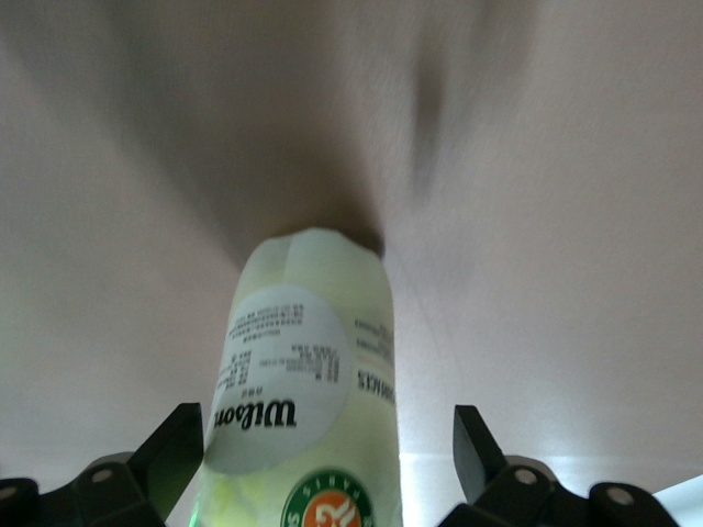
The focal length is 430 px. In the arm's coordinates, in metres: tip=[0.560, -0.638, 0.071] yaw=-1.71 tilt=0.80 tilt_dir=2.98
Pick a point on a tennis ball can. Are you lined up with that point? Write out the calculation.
Tennis ball can: at (308, 406)
Going straight down, the gripper lands at: (335, 267)
Gap right in the picture ≈ -0.004 m
Gap up in the picture ≈ 0.034 m, after correcting for the viewing angle (in raw pixels, the point is below the landing spot)
Picture right, in the arm's axes = (cos(yaw), sin(yaw)) = (cos(-1.71), sin(-1.71)) = (-0.139, -0.990)
Picture up, in the arm's axes = (-sin(yaw), cos(yaw)) = (0.990, -0.139)
Move = gap right * picture right + gap up * picture up = -0.004 * (-0.139, -0.990) + 0.034 * (0.990, -0.139) = (0.034, -0.001) m
New position = tip + move = (0.560, -0.638) + (0.034, -0.001) = (0.594, -0.639) m
Length of the move = sqrt(0.034^2 + (-0.001)^2) = 0.034 m
Lined up (within 0.02 m)? 0.034 >= 0.02, so no
